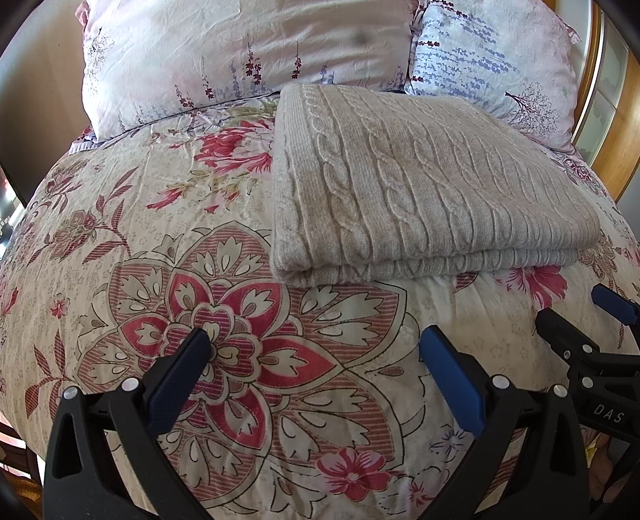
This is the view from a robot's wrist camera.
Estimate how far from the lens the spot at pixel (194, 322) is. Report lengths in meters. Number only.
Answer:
0.116
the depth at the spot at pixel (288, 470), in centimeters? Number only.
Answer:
7.6
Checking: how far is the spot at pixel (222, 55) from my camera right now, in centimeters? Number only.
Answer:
21.2
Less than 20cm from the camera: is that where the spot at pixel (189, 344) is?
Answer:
Yes.
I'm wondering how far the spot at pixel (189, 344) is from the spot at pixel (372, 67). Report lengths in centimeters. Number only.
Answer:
36.4
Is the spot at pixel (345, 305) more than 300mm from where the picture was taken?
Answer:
No.
